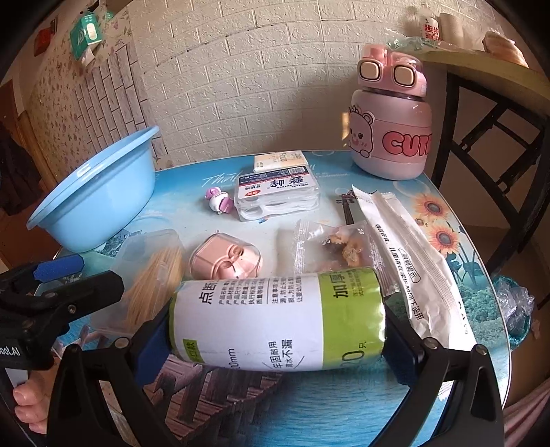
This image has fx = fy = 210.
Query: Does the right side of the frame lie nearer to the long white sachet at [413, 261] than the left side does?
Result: yes
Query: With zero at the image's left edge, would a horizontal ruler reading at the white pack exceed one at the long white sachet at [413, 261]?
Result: no
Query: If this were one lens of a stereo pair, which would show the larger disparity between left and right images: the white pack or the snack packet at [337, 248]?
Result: the snack packet
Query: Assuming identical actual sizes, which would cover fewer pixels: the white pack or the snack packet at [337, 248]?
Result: the white pack
